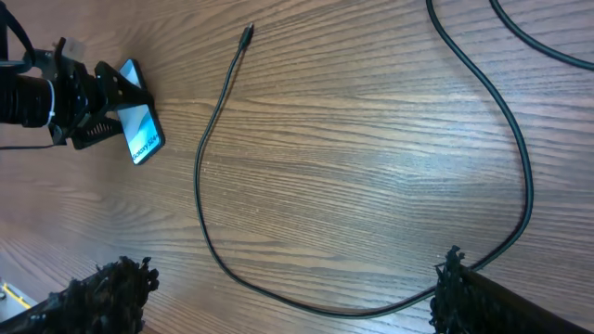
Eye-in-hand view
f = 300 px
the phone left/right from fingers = Left by 22.8 centimeters
